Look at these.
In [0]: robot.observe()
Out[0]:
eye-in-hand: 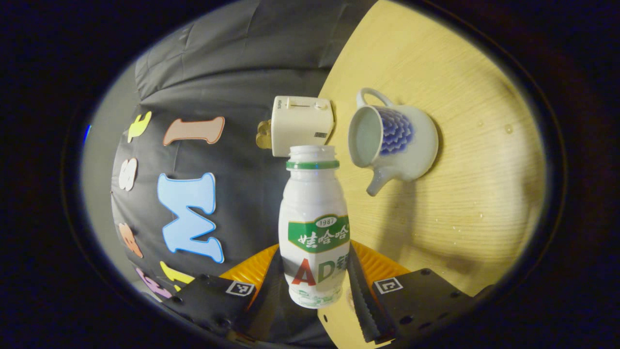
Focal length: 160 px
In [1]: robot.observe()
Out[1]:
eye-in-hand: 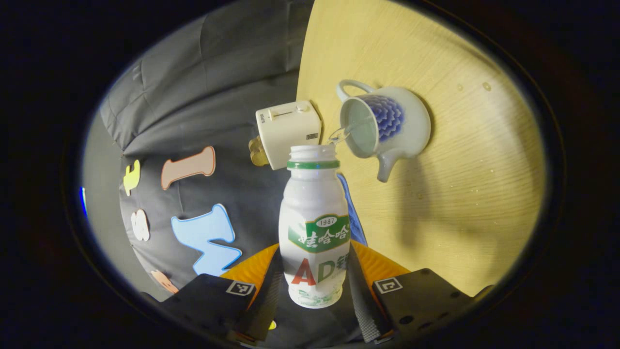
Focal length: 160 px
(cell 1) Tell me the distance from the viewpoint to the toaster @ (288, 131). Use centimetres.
37.4
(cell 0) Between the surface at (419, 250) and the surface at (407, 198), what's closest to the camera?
surface at (419, 250)
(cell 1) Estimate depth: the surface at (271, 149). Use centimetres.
39.6
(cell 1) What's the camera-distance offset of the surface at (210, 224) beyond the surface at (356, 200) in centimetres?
13.6
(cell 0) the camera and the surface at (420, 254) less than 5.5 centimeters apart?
Nope
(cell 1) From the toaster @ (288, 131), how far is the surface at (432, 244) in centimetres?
39.5
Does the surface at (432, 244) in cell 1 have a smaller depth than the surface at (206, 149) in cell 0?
Yep
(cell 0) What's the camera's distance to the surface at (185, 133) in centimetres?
51.8
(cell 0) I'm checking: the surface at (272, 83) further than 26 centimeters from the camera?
Yep
